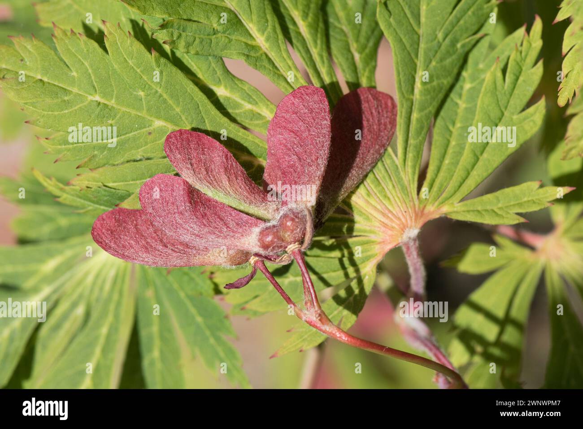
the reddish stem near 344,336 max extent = 3.4 centimetres
